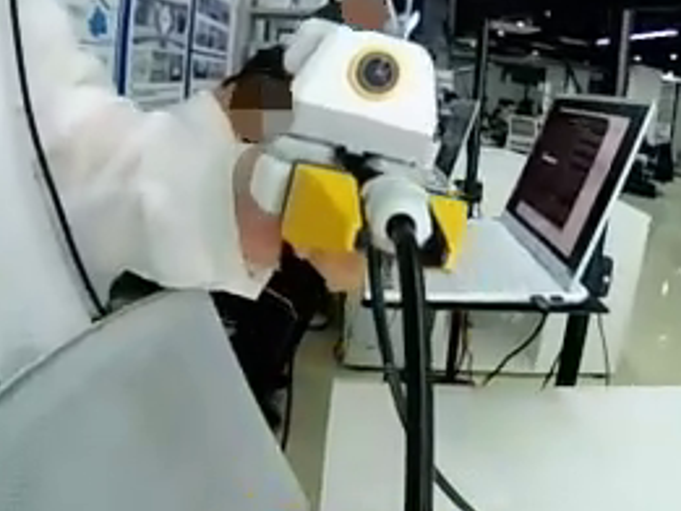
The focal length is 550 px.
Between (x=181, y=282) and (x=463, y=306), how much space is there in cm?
34.2

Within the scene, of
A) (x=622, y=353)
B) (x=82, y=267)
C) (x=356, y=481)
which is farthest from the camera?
(x=622, y=353)

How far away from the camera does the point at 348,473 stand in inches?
20.24

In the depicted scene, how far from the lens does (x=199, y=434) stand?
350 millimetres

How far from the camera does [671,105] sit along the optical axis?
4.506 metres

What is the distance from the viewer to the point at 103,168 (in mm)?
335

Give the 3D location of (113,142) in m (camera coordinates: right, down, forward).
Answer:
(-0.152, -0.075, 0.338)

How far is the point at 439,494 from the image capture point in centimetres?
48.1

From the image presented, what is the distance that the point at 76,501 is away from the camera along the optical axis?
239 mm

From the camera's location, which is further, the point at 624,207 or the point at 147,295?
the point at 624,207

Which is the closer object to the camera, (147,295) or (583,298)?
(147,295)

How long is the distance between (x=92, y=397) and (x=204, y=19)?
11.542ft

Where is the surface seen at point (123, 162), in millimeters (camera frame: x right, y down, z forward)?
(-142, -60, 336)

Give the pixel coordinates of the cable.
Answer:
(413, 394)

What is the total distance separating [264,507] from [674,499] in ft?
1.327

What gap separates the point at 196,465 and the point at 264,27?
4406mm

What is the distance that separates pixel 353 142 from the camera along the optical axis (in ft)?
0.821

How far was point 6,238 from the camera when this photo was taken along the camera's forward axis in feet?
0.863
